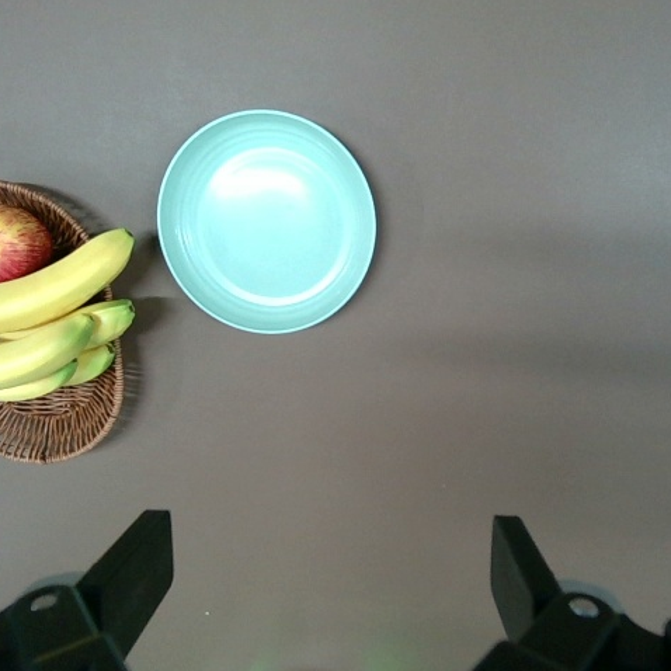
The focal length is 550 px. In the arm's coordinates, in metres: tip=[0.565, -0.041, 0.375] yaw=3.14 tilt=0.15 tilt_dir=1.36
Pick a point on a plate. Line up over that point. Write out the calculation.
Plate: at (267, 208)
Where the gripper would land: (368, 312)
Error right in the picture: about -0.090 m
Error up in the picture: about 0.102 m
Picture right, in the arm's axes = (cos(yaw), sin(yaw)) = (cos(3.14), sin(3.14)) = (-1.000, 0.002)
Picture up, in the arm's axes = (-sin(yaw), cos(yaw)) = (-0.002, -1.000)
Move = error right * picture right + error up * picture up = -0.090 * (-1.000, 0.002) + 0.102 * (-0.002, -1.000) = (0.090, -0.102) m
Target = tip + move = (0.565, -0.041) + (0.090, -0.102) = (0.655, -0.143) m
Distance to move = sqrt(0.090^2 + (-0.102)^2) = 0.136 m
Lined up to begin with (within 0.02 m)? 0.136 >= 0.02, so no
